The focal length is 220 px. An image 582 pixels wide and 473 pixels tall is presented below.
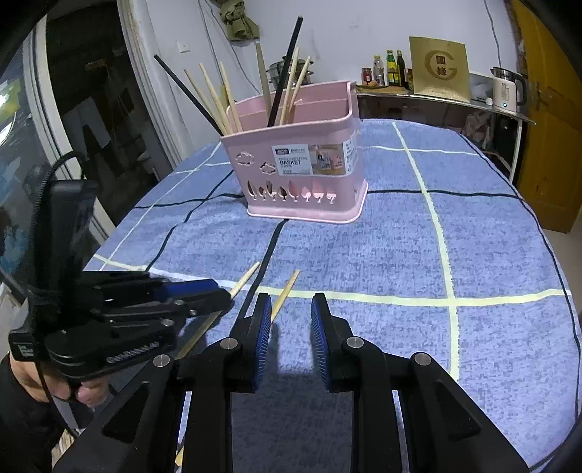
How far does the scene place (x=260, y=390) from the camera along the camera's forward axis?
0.13 metres

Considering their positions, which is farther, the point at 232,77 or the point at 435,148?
the point at 232,77

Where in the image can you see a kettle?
[506, 90]

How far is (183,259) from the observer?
0.823 ft

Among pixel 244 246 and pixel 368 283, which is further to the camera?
pixel 244 246

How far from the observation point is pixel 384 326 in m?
0.14

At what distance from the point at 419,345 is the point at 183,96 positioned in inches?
53.76

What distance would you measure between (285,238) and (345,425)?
180mm

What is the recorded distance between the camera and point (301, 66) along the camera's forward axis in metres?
1.00

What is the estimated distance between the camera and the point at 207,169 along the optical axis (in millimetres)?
474

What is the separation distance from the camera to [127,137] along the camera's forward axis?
7.437ft

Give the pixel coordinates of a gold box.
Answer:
(439,68)

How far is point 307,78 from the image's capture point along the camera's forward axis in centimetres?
105.5

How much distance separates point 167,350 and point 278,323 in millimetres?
87

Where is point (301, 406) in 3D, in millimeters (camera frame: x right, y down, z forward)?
(8, 104, 115)

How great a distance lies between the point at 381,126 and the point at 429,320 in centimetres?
45.3

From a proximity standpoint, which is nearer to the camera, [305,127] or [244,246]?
[305,127]

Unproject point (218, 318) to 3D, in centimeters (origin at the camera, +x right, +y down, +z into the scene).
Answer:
(-6.2, 6.4, 18.1)

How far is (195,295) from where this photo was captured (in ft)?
0.52
